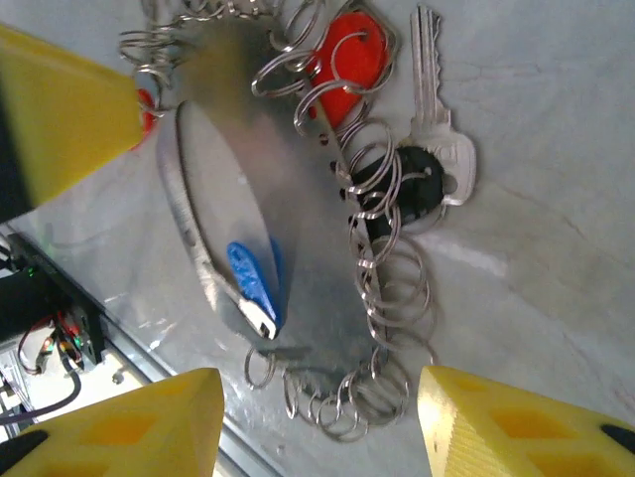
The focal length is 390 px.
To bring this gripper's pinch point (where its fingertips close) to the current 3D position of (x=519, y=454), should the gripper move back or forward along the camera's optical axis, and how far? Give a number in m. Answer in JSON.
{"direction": "back", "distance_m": 0.036}

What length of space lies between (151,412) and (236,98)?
0.398 feet

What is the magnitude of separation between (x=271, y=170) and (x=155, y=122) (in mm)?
82

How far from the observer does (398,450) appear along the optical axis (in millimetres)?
158

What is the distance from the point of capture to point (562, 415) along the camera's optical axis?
0.066 meters

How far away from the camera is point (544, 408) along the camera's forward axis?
0.069 m

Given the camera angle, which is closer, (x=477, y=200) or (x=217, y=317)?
(x=477, y=200)

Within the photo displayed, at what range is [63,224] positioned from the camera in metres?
0.336

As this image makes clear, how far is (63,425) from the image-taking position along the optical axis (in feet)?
0.215

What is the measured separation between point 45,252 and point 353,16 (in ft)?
1.352

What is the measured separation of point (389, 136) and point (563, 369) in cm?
8.2

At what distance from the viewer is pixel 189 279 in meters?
0.224

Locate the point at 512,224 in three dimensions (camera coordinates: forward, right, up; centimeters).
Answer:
(10.4, 5.4, 0.4)

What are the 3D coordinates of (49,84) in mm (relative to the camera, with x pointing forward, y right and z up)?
(87, -60, 35)

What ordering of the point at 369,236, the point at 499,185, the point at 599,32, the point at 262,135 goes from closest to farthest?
1. the point at 599,32
2. the point at 499,185
3. the point at 369,236
4. the point at 262,135

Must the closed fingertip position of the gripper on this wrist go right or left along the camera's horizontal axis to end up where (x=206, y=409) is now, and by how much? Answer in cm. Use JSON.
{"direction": "left", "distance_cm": 2.4}

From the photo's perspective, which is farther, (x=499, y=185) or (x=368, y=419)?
(x=368, y=419)

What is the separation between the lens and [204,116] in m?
0.171

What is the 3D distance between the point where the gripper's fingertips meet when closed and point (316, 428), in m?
0.113

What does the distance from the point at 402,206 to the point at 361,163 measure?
20 mm

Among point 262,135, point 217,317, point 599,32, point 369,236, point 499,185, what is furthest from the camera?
point 217,317

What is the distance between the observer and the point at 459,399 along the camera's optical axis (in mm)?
72

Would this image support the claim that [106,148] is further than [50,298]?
No

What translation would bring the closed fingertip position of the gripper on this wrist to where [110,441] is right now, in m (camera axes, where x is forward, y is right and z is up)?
(-0.029, -0.035, 0.002)

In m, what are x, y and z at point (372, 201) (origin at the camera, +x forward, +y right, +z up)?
(0.126, 0.019, 0.012)

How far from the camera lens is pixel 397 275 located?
0.133m

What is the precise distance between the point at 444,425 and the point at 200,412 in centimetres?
4.8
